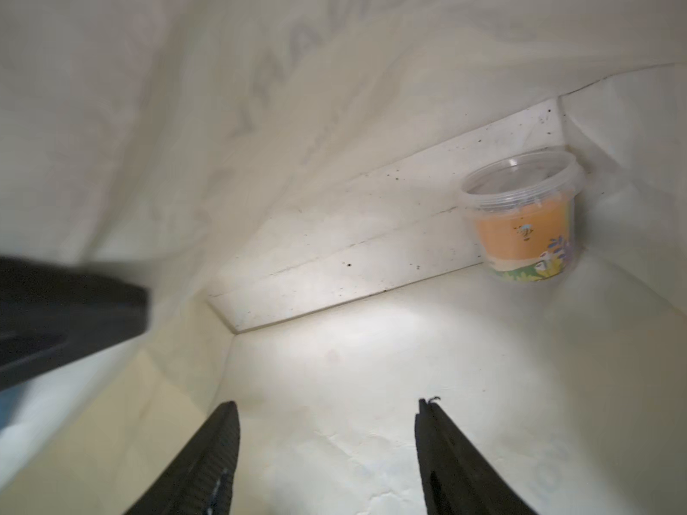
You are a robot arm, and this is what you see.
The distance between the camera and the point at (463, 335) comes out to 9 inches.
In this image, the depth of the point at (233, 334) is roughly 12 inches.
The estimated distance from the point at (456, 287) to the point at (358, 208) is 4 inches.
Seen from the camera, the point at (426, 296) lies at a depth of 10 inches.
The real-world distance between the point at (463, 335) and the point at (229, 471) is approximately 8 inches.
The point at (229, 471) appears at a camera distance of 3 inches.
